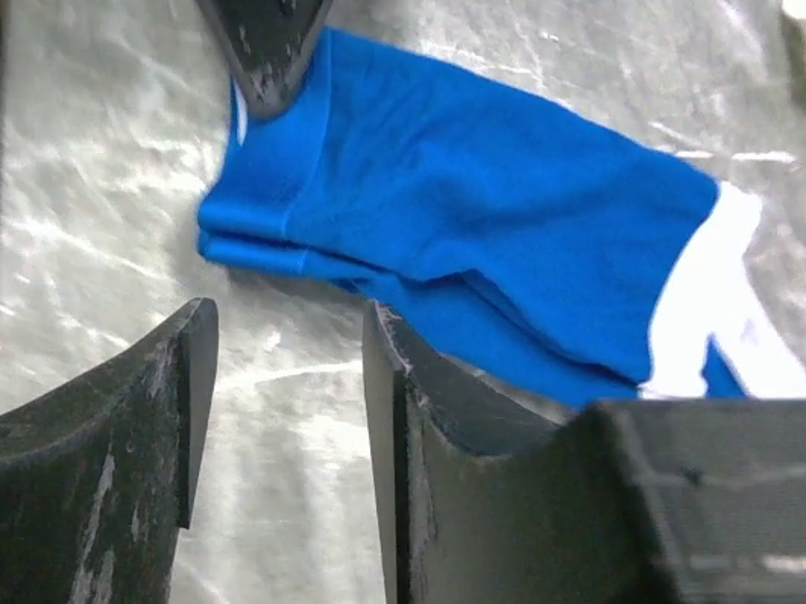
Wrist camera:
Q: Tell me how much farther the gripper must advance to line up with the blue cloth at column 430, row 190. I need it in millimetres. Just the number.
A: 68
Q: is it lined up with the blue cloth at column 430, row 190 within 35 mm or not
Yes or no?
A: No.
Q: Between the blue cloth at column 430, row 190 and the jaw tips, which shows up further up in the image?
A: The blue cloth at column 430, row 190.
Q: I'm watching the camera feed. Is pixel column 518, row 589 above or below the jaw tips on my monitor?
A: Below.
